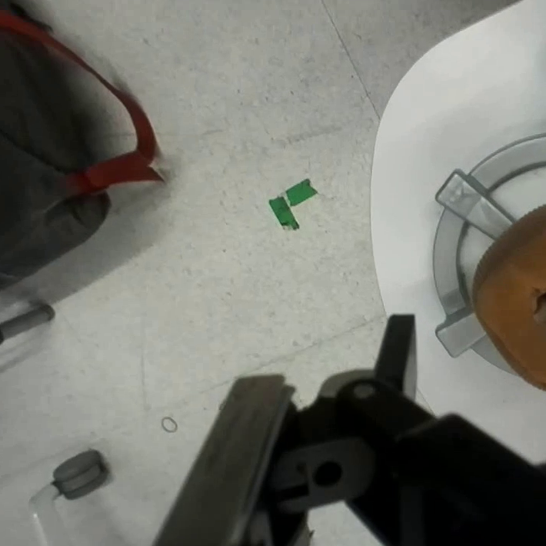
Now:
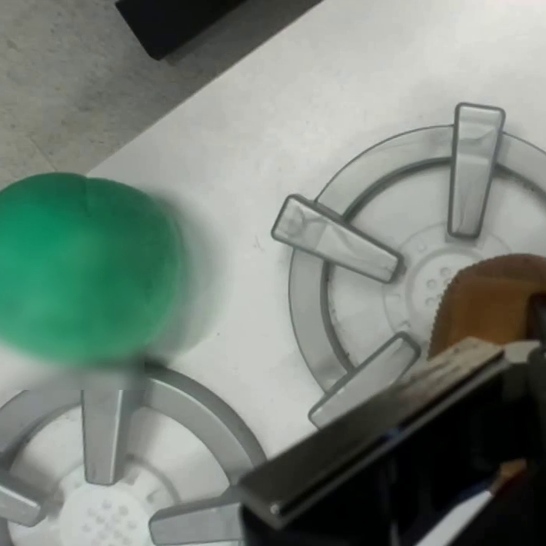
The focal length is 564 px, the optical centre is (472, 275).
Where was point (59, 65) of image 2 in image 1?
out of view
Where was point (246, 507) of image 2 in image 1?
on the gripper
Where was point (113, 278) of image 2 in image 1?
out of view
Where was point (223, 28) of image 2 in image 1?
out of view
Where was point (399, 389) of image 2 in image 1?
on the gripper
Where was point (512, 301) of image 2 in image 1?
out of view
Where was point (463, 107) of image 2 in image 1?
out of view
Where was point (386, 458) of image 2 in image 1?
on the gripper
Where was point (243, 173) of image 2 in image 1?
out of view
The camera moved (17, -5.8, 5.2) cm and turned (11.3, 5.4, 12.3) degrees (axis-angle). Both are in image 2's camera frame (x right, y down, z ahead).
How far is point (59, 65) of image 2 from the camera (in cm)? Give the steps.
Same point in image 1: out of view, so can't triangulate
Depth ≈ 69.0 cm
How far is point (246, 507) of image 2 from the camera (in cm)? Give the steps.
Same point in image 1: it moves with the camera, so can't triangulate
Depth ≈ 8.3 cm
